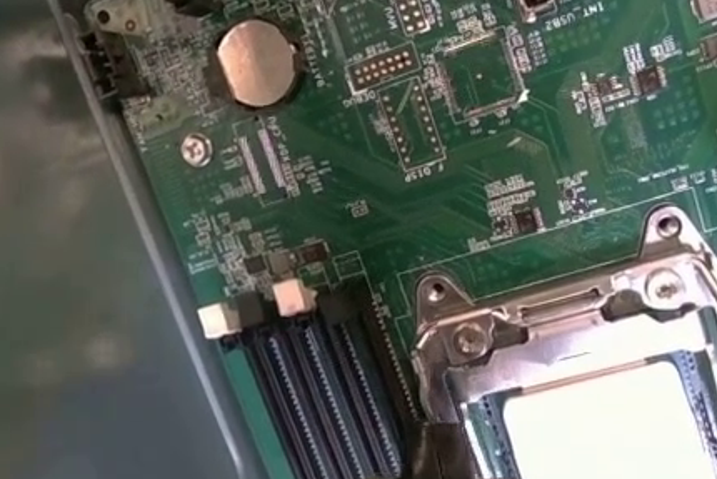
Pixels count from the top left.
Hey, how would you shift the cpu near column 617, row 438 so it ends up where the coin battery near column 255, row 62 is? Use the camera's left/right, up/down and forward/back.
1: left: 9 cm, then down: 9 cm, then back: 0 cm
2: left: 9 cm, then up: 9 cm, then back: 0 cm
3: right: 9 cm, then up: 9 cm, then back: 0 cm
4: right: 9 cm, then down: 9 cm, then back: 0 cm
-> 2
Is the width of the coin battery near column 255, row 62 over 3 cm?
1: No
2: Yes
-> 1
